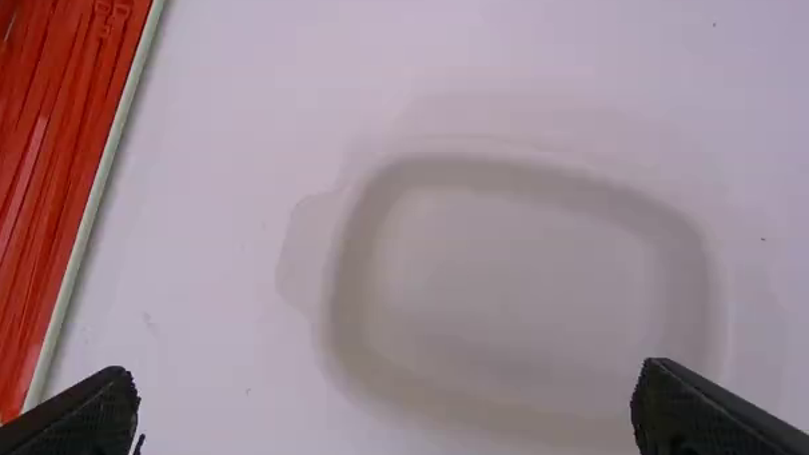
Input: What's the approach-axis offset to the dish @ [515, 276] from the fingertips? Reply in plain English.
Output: Something like 17.2 centimeters.
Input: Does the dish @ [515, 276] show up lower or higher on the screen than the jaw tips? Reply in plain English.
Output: In the picture, the dish @ [515, 276] appears higher than the jaw tips.
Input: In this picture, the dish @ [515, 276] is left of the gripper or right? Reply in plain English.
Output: Right, no doubt.
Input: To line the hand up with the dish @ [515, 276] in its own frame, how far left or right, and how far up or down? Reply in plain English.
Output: You'd move 7.2 centimeters right and 9.1 centimeters down.
